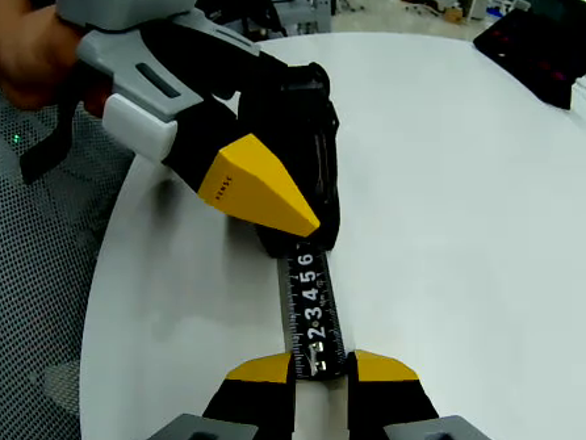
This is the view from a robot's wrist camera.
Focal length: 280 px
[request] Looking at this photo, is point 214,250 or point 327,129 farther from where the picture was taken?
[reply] Point 214,250.
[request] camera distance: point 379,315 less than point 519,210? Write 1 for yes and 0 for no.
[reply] 1
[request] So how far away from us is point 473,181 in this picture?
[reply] Approx. 18.0 cm.
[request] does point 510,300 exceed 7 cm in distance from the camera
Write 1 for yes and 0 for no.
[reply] 1
